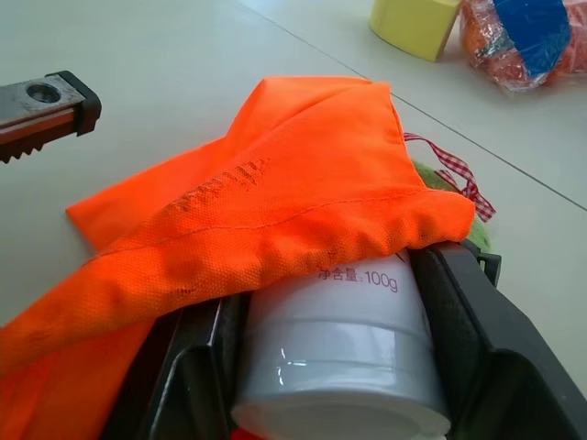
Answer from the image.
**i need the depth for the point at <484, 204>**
approx. 191 mm

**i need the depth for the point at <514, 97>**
approx. 302 mm

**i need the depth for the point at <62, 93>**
approx. 100 mm

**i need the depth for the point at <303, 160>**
approx. 84 mm

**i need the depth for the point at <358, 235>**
approx. 69 mm

